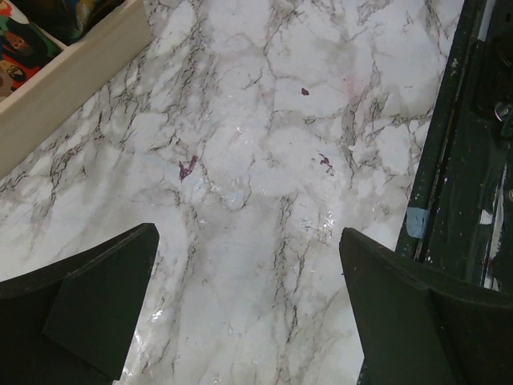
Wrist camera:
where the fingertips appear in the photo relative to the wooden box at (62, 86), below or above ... Below.
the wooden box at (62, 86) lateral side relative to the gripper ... Left.
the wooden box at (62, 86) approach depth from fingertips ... 15.1 cm.
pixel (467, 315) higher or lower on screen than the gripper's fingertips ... Lower.
